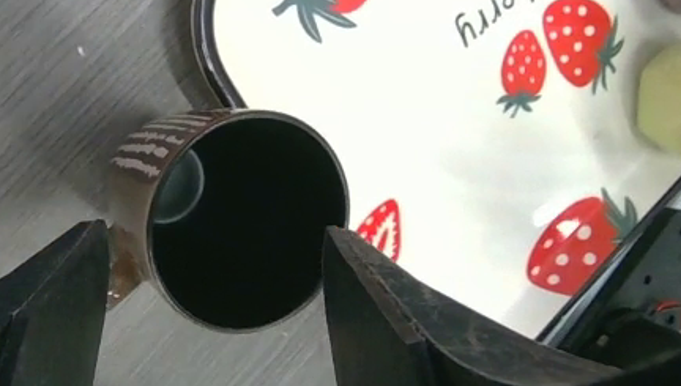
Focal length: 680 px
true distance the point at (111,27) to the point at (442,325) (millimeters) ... 202
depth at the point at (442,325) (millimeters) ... 91
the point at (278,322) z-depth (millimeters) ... 208
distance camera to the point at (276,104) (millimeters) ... 288
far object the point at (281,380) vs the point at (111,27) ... point at (281,380)
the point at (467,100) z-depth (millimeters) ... 349
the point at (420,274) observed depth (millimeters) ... 351
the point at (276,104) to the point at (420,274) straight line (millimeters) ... 120
